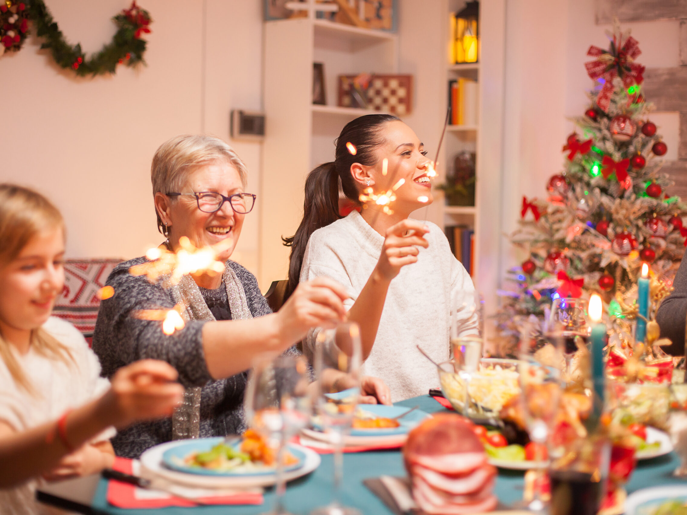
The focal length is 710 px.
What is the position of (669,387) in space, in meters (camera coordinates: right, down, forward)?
(0.56, 0.22, 1.22)

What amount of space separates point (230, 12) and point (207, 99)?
0.56m

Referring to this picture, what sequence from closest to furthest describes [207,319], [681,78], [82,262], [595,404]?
[595,404]
[207,319]
[82,262]
[681,78]

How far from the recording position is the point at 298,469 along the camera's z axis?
1.03 meters

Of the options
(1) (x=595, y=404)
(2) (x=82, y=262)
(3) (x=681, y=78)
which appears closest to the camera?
(1) (x=595, y=404)

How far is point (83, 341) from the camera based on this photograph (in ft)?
4.46

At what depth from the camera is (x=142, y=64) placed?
393 cm

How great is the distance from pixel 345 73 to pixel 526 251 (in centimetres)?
171

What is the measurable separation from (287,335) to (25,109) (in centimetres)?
277

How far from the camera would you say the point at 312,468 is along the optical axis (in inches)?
41.2

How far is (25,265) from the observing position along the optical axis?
113 cm

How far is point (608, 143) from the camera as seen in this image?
3.79 m

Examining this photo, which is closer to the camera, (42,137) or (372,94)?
(42,137)

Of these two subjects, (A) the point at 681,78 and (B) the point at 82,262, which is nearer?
(B) the point at 82,262

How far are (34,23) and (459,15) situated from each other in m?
2.52

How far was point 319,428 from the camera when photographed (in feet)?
4.15

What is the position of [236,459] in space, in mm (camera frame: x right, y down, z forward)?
(-159, 302, 1055)

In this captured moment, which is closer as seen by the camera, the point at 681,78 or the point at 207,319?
the point at 207,319

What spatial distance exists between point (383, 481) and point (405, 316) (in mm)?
1319

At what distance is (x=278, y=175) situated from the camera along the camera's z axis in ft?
14.4

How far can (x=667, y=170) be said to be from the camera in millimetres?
4314

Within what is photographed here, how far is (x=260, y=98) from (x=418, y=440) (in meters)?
3.77

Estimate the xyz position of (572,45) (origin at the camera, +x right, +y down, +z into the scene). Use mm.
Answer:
(1525, -1412, 4739)
